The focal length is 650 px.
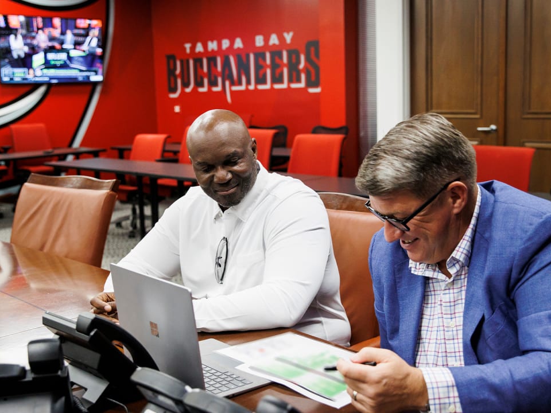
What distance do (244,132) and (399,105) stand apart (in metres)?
4.47

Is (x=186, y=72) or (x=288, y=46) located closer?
(x=288, y=46)

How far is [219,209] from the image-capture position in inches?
77.7

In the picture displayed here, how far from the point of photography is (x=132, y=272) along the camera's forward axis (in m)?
1.27

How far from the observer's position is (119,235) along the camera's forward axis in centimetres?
651

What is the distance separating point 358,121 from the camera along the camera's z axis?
7.29 metres

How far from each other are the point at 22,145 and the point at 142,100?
2.00m

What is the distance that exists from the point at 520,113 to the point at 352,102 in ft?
6.77

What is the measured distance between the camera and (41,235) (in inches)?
112

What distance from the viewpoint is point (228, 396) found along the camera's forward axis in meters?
1.24

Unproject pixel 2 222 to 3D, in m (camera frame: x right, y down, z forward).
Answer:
(-3.12, 0.19, 7.32)

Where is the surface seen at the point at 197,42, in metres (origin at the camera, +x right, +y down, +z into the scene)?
(-1.07, -2.27, 8.88)

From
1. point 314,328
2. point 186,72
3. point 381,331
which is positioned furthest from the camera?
point 186,72

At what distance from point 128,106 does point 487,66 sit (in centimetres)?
556

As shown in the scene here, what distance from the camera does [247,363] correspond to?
140 cm

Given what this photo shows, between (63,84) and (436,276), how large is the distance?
829cm

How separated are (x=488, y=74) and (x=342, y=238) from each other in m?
4.15

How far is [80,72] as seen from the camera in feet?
28.8

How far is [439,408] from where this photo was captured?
1.10 metres

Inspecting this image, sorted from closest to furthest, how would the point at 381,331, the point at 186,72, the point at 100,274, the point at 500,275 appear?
1. the point at 500,275
2. the point at 381,331
3. the point at 100,274
4. the point at 186,72

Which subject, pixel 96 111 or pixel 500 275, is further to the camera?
pixel 96 111

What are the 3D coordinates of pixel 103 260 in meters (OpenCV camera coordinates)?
(-1.49, 0.47, 5.58)

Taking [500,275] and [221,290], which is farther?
[221,290]
